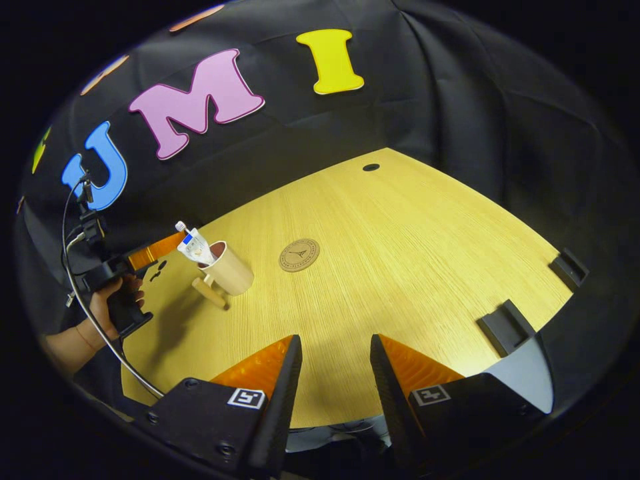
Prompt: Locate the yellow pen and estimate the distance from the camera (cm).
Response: I can't answer that: there isn't a yellow pen in the photo.

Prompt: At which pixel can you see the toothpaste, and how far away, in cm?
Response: (195, 245), 32.8 centimetres

